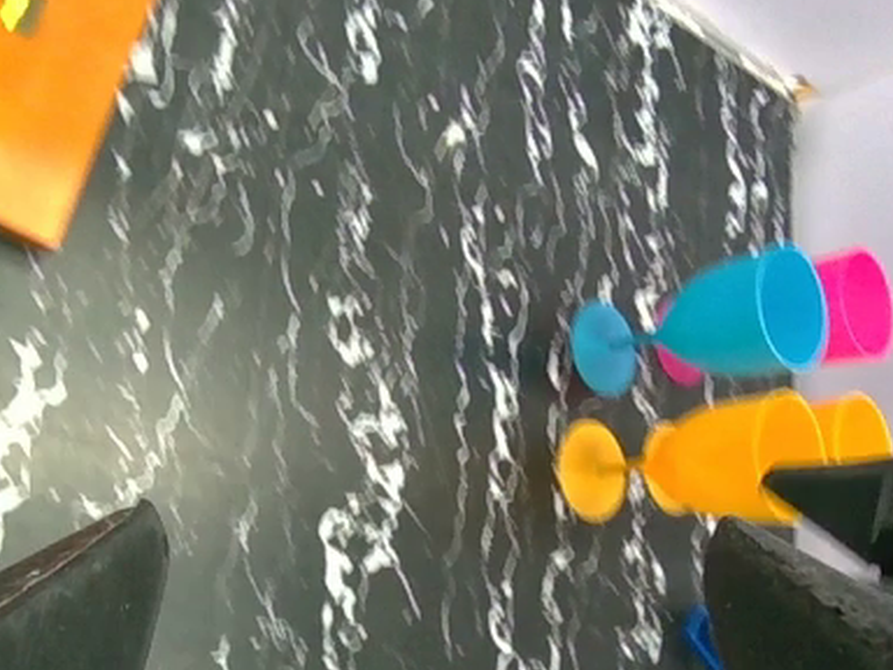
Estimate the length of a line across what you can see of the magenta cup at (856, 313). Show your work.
True size ≈ 8.1 cm
Endpoints: (852, 249), (859, 358)
Apparent size = √((859 − 852)² + (358 − 249)²) = 109 px
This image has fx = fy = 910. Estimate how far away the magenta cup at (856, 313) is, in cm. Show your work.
Distance from the camera = focal length × true size ÷ apparent size = 910 × 8.1 ÷ 109 = 67.6 cm
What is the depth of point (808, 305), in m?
0.61
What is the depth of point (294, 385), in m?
0.54
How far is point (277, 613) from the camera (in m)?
0.52
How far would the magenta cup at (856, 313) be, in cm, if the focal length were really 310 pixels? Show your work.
Distance from the camera = focal length × true size ÷ apparent size = 310 × 8.1 ÷ 109 = 23.0 cm
